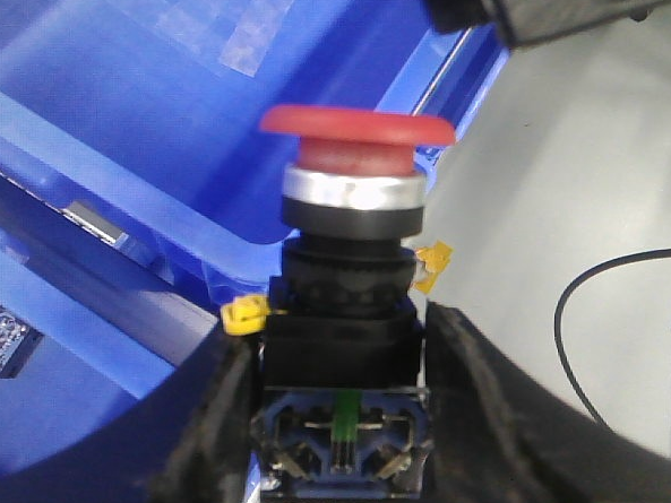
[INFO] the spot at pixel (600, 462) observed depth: 7 cm
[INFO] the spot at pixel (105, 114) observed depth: 40 cm
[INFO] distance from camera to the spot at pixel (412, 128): 10 cm
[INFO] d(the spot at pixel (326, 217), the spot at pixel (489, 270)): 125 cm
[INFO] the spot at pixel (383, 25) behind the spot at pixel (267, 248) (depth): 25 cm
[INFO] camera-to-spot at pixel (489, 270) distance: 131 cm
